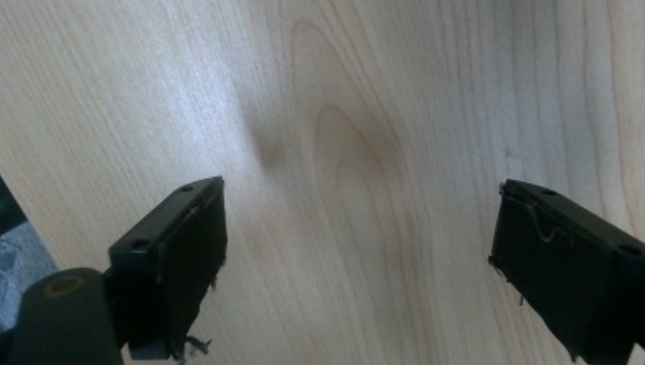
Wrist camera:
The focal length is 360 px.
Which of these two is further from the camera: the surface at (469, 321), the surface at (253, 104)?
The surface at (469, 321)
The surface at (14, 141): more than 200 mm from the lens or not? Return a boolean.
False
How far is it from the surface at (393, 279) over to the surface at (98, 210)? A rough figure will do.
121 mm
